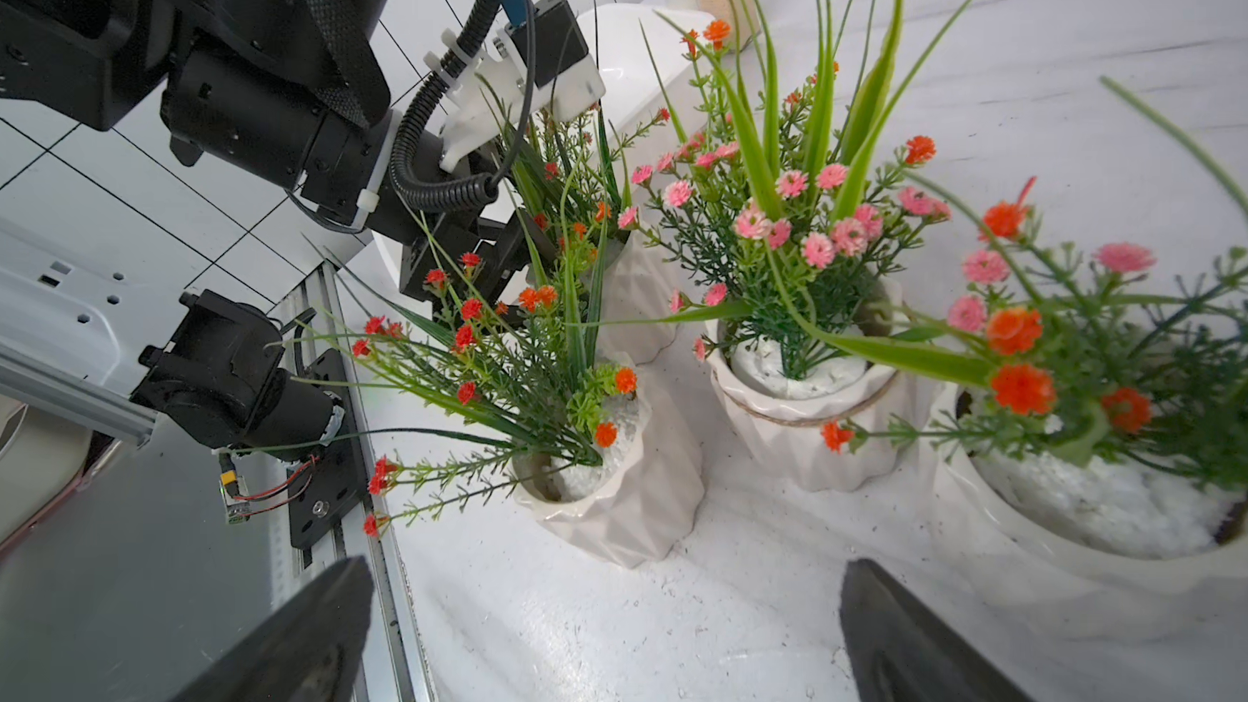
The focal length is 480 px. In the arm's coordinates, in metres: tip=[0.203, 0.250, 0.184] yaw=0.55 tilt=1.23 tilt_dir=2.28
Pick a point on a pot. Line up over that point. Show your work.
Pot: at (1082, 592)
Going straight down, the gripper lands at: (760, 693)
Offset right in the image ≈ 0.107 m
Offset up in the image ≈ 0.012 m
Image right, in the arm's axes = (cos(yaw), sin(yaw)) = (cos(0.55), sin(0.55)) = (0.853, 0.523)
Image up, in the arm's axes = (-sin(yaw), cos(yaw)) = (-0.523, 0.853)
Move = offset right * image right + offset up * image up = 0.107 * (0.853, 0.523) + 0.012 * (-0.523, 0.853) = (0.085, 0.066) m
New position = tip + move = (0.203, 0.250) + (0.085, 0.066) = (0.288, 0.316) m
Distance to move = sqrt(0.085^2 + 0.066^2) = 0.108 m
Lined up before the move (within 0.02 m)? 0.108 >= 0.02, so no
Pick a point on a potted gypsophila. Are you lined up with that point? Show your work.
Potted gypsophila: at (1116, 449)
Going straight down, the gripper lands at: (760, 693)
Offset right in the image ≈ 0.112 m
Offset up in the image ≈ 0.030 m
Image right, in the arm's axes = (cos(yaw), sin(yaw)) = (cos(0.55), sin(0.55)) = (0.853, 0.523)
Image up, in the arm's axes = (-sin(yaw), cos(yaw)) = (-0.523, 0.853)
Move = offset right * image right + offset up * image up = 0.112 * (0.853, 0.523) + 0.030 * (-0.523, 0.853) = (0.080, 0.084) m
New position = tip + move = (0.203, 0.250) + (0.080, 0.084) = (0.283, 0.334) m
Distance to move = sqrt(0.080^2 + 0.084^2) = 0.116 m
Lined up (within 0.02 m)? 0.116 >= 0.02, so no
